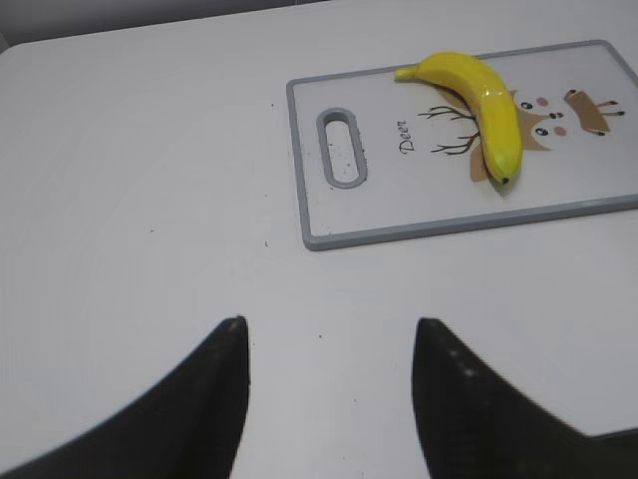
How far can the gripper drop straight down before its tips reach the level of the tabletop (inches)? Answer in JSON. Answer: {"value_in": 9.3}
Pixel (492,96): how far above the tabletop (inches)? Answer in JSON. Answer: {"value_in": 1.5}
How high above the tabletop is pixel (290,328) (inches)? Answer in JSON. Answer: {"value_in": 0.0}
